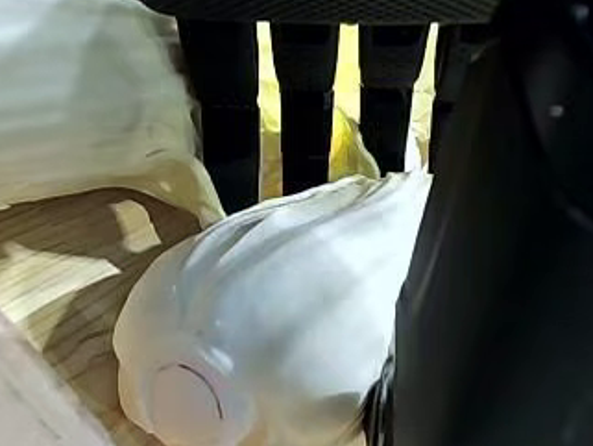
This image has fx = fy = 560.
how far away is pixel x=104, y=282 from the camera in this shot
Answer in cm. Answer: 14.4 cm
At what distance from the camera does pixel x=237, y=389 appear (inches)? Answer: 3.5 in
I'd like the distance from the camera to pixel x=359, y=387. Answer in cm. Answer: 8.8 cm
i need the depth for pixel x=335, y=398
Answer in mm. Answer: 88 mm
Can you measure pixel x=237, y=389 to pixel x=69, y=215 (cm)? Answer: 8.0 cm
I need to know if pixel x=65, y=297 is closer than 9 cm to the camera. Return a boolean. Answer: False
